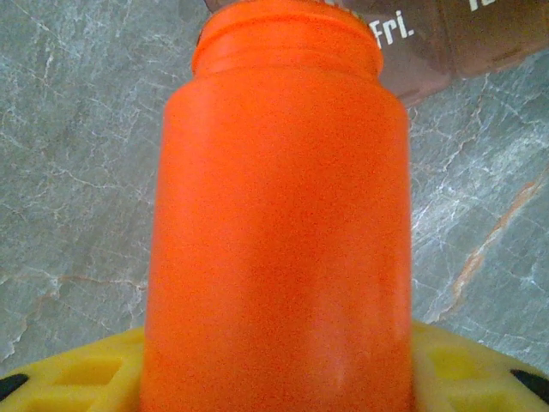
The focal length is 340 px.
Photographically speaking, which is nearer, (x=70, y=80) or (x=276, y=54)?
(x=276, y=54)

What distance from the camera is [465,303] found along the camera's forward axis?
141 mm

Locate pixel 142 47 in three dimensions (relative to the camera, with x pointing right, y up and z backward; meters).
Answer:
(-0.044, 0.054, -0.115)

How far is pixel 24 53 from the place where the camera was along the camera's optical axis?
0.382 ft

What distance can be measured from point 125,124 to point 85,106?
15mm

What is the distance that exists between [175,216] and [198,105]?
2.1 centimetres

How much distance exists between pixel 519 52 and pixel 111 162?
0.136 meters

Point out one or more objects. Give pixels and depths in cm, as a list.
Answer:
- smooth orange plastic cylinder bottle (274, 223): 5.5 cm

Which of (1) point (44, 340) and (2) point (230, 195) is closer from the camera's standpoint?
(2) point (230, 195)

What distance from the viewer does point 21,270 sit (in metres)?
0.143

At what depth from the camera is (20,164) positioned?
128 millimetres

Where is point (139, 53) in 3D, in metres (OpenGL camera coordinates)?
(-0.045, 0.053, -0.115)

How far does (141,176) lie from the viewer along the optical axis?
12.8 centimetres

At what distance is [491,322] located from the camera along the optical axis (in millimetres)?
143

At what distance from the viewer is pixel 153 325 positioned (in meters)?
0.062

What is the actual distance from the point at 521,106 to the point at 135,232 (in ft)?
0.493

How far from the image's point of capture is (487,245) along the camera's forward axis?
133mm
